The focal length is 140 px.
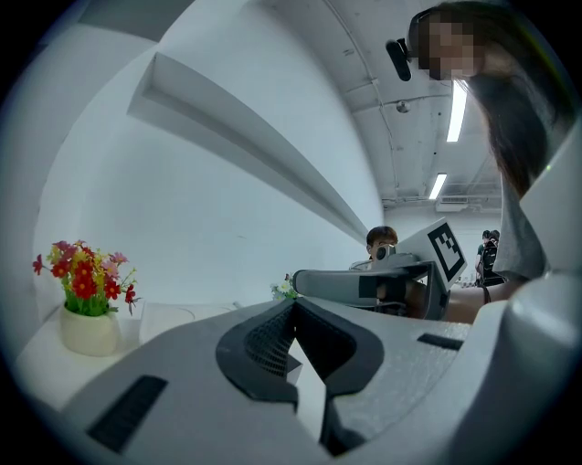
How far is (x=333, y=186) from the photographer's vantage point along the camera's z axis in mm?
885

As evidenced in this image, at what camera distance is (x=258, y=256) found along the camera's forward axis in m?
0.630

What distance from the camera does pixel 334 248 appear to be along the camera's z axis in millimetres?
1287

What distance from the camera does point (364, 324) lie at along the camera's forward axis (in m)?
0.064

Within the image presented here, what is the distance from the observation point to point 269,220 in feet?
2.232

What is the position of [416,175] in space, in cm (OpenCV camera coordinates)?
(299.0, -135.1, 248.8)

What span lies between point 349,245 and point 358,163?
102.9 centimetres

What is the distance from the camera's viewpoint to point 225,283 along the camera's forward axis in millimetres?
506

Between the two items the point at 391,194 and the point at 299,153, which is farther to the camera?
the point at 391,194

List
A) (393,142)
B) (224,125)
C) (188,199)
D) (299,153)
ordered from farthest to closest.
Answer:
(393,142), (299,153), (224,125), (188,199)

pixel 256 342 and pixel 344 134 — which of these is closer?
pixel 256 342

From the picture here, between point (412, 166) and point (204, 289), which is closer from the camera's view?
point (204, 289)

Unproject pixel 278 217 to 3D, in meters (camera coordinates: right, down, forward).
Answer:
(-0.068, -0.078, 0.728)

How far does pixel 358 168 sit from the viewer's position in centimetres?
150.0

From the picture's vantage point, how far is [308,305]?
9.4 centimetres

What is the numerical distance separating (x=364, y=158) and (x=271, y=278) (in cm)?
219.5

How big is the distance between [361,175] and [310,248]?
50.78 inches

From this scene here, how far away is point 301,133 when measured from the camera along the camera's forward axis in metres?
0.613

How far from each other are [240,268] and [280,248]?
0.802ft

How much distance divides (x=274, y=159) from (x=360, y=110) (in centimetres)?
190.0

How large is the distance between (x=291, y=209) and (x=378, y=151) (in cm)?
252.5

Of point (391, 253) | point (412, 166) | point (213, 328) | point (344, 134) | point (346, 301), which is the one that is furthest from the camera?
point (412, 166)

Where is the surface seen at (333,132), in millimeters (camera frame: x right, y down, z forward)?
(351, -823, 955)
